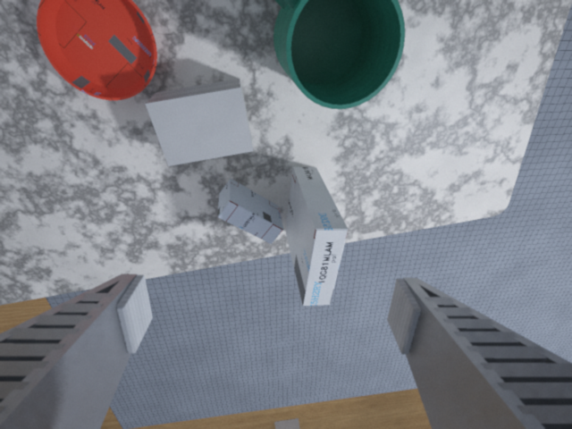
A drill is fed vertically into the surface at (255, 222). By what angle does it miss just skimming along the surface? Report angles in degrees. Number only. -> 89
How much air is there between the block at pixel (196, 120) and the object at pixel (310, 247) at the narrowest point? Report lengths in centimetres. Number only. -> 5
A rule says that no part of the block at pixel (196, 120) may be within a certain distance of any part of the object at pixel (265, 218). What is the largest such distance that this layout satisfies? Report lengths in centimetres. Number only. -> 4
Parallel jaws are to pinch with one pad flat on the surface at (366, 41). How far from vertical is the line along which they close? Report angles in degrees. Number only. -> 90
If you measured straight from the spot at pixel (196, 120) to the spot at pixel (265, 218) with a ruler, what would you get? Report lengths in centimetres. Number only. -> 11
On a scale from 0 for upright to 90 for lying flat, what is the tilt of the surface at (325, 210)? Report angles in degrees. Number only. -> 0
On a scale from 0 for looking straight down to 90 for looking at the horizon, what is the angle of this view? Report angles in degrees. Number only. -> 33
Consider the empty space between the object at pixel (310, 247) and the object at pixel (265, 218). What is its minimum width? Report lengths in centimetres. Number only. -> 1
